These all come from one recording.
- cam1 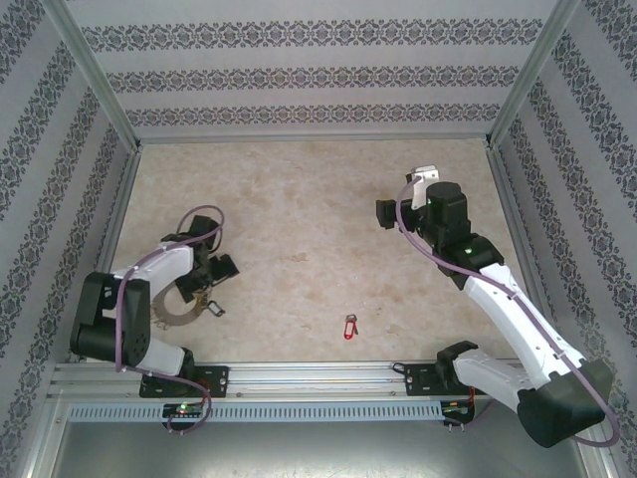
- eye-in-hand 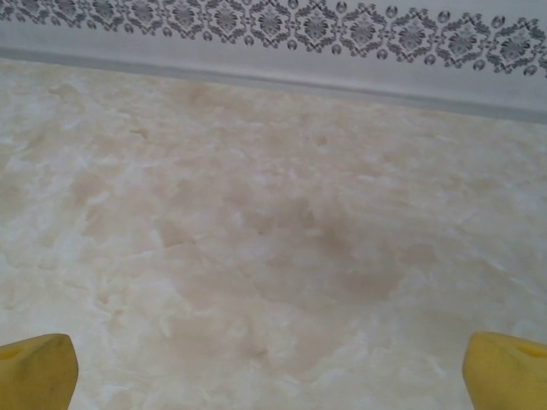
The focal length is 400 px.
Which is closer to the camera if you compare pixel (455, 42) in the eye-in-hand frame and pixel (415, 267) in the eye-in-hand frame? Pixel (415, 267) in the eye-in-hand frame.
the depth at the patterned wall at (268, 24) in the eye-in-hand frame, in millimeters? 513 millimetres.
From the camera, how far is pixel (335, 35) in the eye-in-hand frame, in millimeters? 505 millimetres.
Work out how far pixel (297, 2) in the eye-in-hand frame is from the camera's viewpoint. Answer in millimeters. 484 millimetres.
